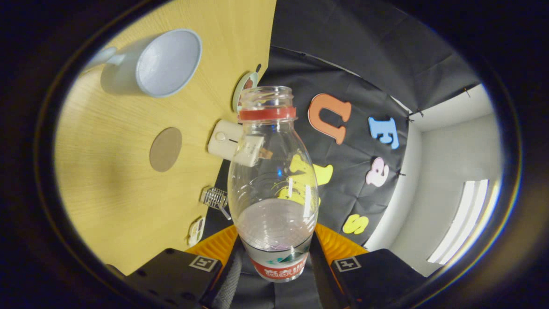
- How far away from the viewer does the small white box located at <225, 139> sit?
Options: 21cm | 44cm
- 44cm
- If I'm looking through this camera, how far away is the round brown coaster located at <165, 149>?
Options: 109cm | 27cm | 54cm | 13cm
- 27cm
- Tell me how far into the scene the spot at pixel <356, 65> sits, measured from the camera.
Options: 129cm | 80cm
- 80cm
- From the camera, how far is the plate located at <242, 84>?
Options: 33cm | 47cm
- 47cm
- Can you measure the plate located at <242, 84> to the small white box located at <225, 139>?
Options: 35cm | 23cm
- 23cm
- Between the spot at pixel <274, 61> and the spot at pixel <204, 110>, which is at greater depth?
Options: the spot at pixel <204, 110> | the spot at pixel <274, 61>
- the spot at pixel <274, 61>
